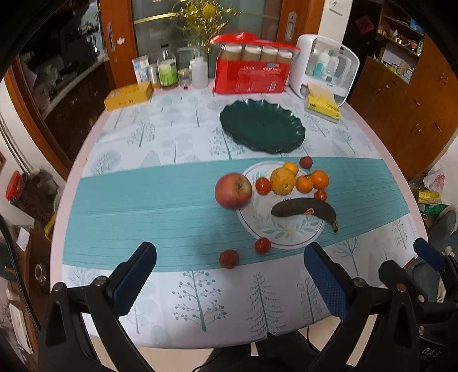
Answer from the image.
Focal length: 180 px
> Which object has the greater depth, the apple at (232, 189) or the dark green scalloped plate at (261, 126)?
dark green scalloped plate
